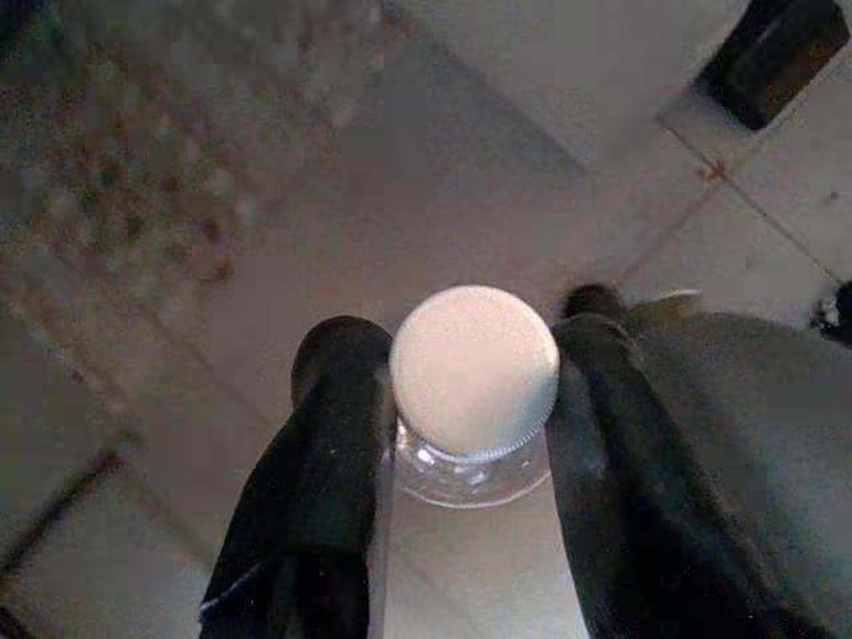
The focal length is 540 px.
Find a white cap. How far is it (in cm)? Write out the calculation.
Pixel: (474, 356)
Opposite edges: (474, 286), (474, 459)
Apparent size = 459 - 286 = 173 px
Actual size: about 2.8 cm
Distance = focal length * actual size / apparent size = 540 * 2.8 / 173 = 8.7 cm
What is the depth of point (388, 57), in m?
0.619
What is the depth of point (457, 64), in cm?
60.6
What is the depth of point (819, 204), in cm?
56.5
